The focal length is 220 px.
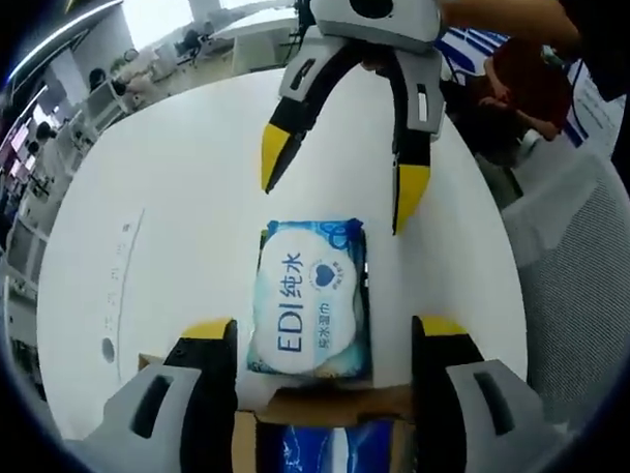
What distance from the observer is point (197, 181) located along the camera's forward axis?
0.978ft

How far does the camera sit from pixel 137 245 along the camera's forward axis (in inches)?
10.15

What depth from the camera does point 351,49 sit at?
108mm

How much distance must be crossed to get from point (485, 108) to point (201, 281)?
3.746 feet

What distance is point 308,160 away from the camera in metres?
0.295

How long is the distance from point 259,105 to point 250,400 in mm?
481

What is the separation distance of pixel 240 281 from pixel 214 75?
3264 mm

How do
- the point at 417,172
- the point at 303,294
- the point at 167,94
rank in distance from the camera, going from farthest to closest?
the point at 167,94 → the point at 303,294 → the point at 417,172

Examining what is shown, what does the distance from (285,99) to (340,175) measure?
16.5cm

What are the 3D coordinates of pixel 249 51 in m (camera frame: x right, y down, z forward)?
(-0.640, -1.756, 1.469)

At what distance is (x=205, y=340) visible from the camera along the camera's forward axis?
0.076 m

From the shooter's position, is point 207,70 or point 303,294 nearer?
point 303,294

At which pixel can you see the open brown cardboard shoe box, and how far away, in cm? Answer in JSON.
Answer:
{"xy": [331, 407], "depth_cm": 12.4}

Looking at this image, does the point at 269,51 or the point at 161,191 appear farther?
the point at 269,51

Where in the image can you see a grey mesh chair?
(590, 284)

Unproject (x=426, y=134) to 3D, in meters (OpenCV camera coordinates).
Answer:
(0.068, -0.061, 0.110)

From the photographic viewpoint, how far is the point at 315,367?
0.135 m

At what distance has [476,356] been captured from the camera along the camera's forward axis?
59mm

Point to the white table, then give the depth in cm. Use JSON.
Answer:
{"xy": [165, 191], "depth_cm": 29.7}

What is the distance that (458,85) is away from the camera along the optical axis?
69.7 cm
